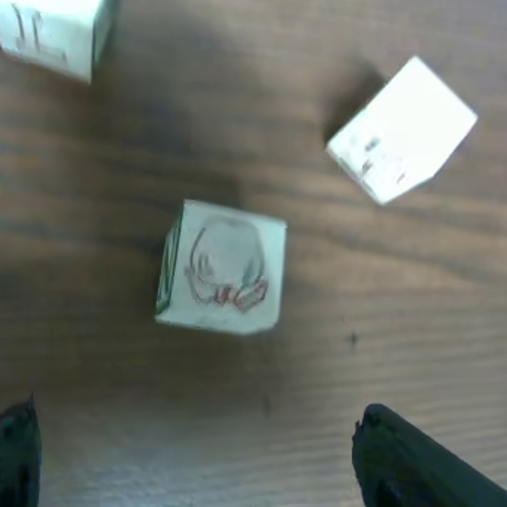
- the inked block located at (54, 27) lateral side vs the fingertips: left
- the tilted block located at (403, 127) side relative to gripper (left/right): right
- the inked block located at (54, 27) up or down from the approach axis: up
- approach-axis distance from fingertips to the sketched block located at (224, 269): 44 millimeters
